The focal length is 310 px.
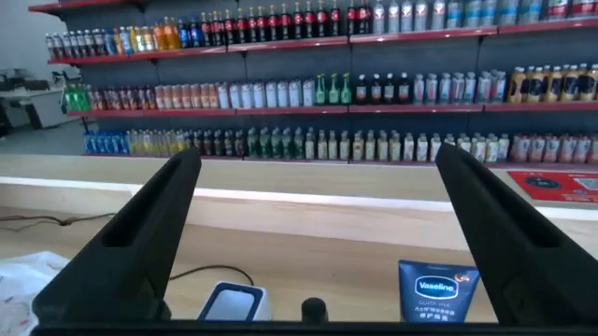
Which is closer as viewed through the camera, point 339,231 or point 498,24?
point 339,231

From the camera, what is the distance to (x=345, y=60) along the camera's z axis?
197.7 centimetres

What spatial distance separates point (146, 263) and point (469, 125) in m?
2.065

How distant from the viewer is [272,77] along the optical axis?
7.122ft

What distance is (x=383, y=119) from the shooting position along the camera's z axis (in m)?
1.936

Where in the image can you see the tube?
[437, 289]

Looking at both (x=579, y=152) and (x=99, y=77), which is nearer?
(x=579, y=152)

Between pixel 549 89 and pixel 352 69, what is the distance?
105.6 centimetres

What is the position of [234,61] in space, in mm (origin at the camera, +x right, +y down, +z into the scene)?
(-447, -777, 2196)

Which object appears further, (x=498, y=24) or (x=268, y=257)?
(x=498, y=24)

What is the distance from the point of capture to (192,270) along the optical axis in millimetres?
565

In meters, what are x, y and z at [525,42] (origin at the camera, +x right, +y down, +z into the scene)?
(1.277, -0.712, 1.699)

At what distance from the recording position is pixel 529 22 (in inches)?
61.76

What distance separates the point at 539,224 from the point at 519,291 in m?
0.018

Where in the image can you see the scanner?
(231, 303)

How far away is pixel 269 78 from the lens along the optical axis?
7.148 ft

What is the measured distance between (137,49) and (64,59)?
2.112 feet

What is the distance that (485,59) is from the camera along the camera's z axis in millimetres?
1781

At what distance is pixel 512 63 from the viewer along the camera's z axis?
1759mm
